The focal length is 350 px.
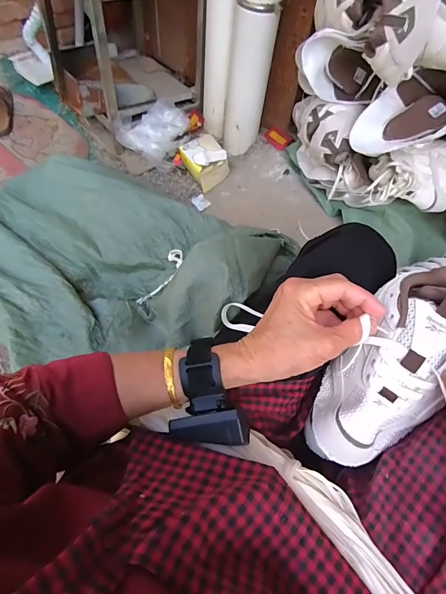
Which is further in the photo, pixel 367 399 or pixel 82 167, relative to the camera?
pixel 82 167

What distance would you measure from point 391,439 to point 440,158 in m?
0.71

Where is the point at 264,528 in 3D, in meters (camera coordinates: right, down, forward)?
(0.030, 0.165, 0.252)

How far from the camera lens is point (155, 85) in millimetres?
1283

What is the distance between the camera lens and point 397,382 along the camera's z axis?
0.33m

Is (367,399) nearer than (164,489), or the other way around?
(164,489)

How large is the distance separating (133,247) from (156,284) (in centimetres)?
9.6

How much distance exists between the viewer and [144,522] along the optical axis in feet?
0.73

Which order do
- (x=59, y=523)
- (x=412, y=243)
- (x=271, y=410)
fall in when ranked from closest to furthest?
(x=59, y=523) → (x=271, y=410) → (x=412, y=243)

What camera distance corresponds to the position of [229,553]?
235 mm

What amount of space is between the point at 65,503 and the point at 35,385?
11.2 centimetres

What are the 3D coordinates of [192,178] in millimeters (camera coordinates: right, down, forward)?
(-99, -380, 1126)

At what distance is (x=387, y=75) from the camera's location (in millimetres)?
644

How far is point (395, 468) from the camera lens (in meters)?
0.34

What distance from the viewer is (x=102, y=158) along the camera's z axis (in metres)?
1.15

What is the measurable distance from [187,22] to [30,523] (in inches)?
56.36

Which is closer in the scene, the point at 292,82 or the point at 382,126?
the point at 382,126

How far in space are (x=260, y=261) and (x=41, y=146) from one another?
3.107 feet

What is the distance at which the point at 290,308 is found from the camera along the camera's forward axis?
1.011 feet

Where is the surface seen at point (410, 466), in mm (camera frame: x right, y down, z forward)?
(174, 157, 328)

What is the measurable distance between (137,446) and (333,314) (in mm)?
224

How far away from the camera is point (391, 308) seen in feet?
1.09

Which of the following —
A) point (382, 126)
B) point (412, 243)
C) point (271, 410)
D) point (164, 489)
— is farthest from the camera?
point (412, 243)
